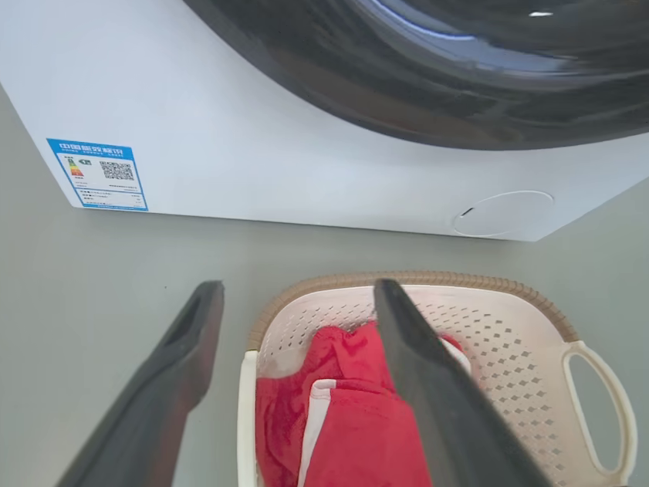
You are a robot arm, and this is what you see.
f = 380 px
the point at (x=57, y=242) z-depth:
37.2 centimetres.
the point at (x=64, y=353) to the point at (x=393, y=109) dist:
35.4 centimetres.
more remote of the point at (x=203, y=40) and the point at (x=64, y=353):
The point at (x=64, y=353).
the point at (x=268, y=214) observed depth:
41.6 centimetres.
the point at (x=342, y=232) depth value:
46.6 centimetres.
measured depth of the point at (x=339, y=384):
33.1 centimetres.
